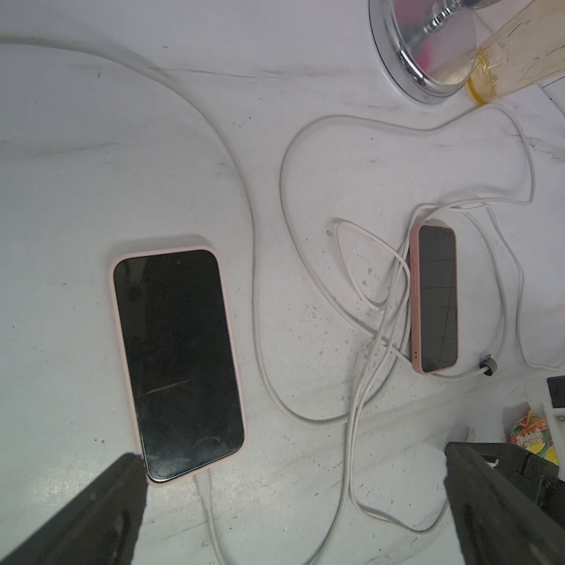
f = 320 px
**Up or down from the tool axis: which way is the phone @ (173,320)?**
You'd move down.

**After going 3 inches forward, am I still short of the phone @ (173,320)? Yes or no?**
Yes.

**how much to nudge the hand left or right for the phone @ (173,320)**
Best guess: 3.0 inches to the left.

